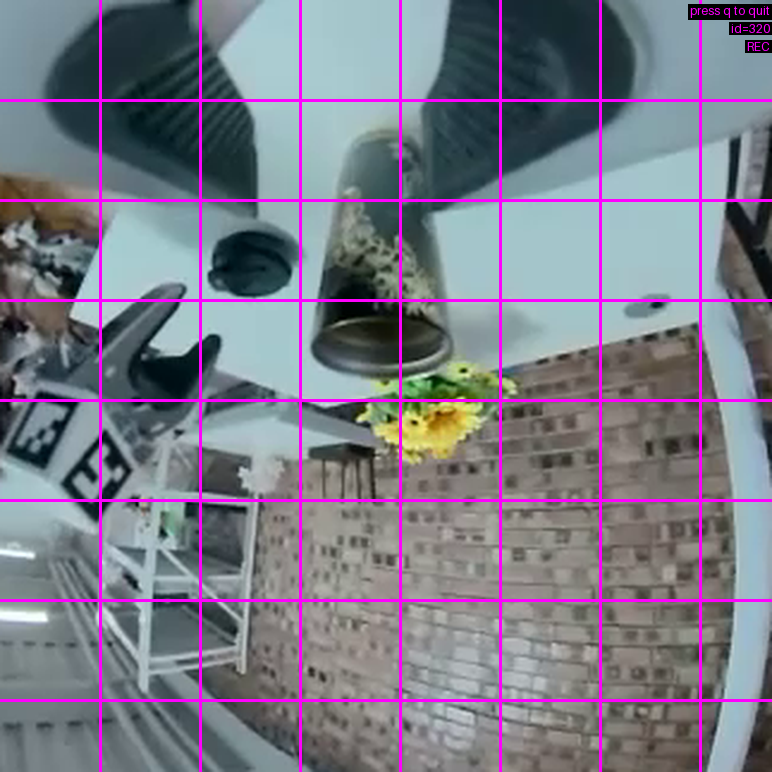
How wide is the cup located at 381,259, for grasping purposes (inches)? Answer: roughly 2.5 inches
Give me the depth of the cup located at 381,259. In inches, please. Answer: roughly 7.2 inches
